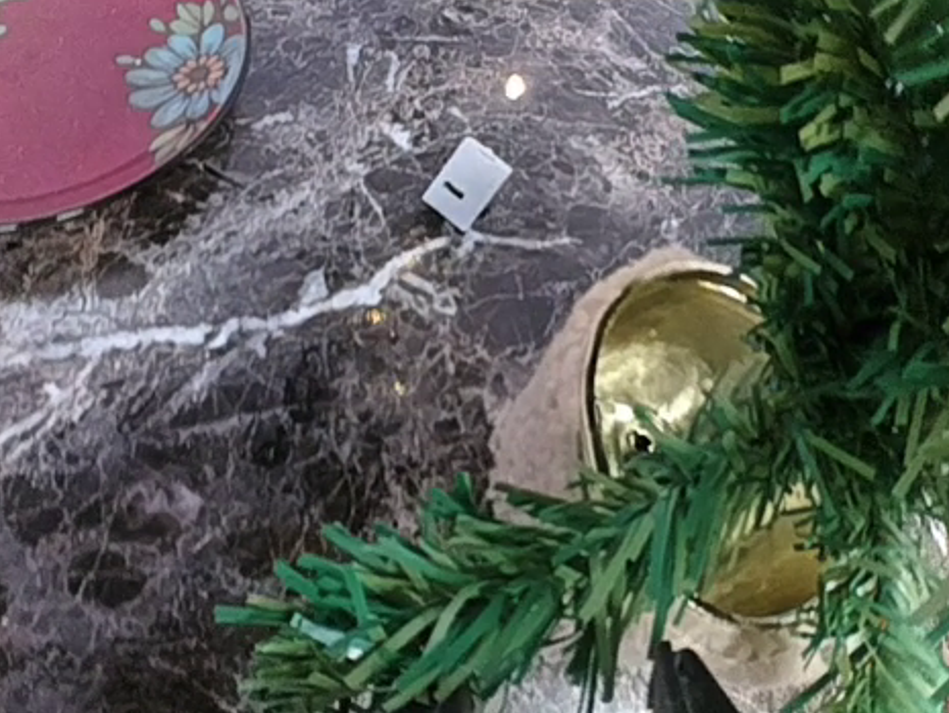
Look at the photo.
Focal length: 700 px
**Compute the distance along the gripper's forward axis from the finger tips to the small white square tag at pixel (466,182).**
about 18.3cm

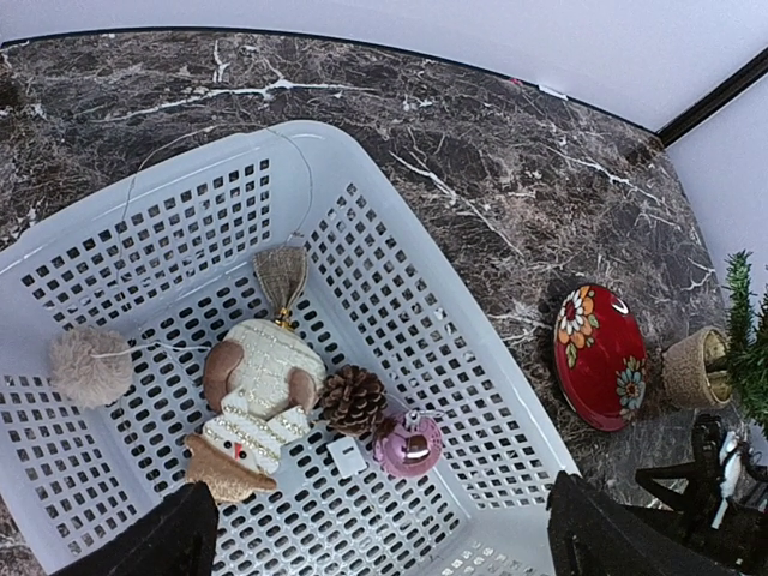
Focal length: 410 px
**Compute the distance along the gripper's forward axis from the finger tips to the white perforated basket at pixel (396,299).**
about 17.7cm

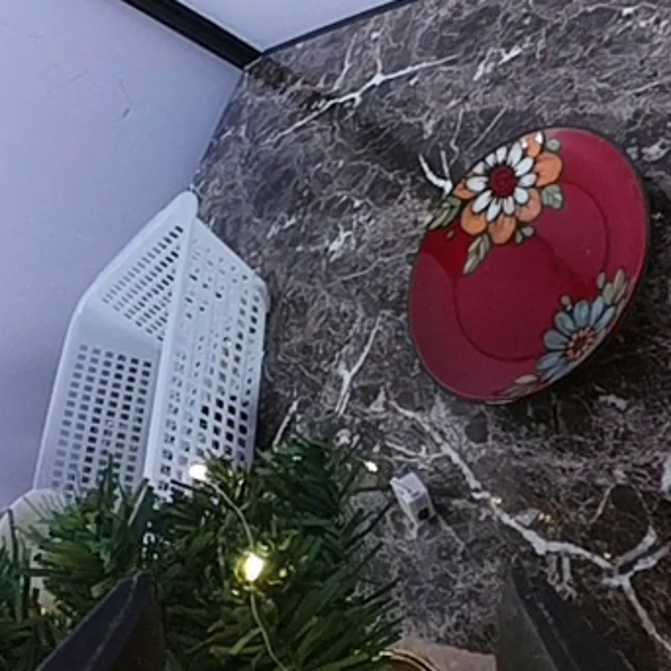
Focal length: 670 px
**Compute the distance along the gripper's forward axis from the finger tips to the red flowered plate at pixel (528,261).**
about 25.7cm

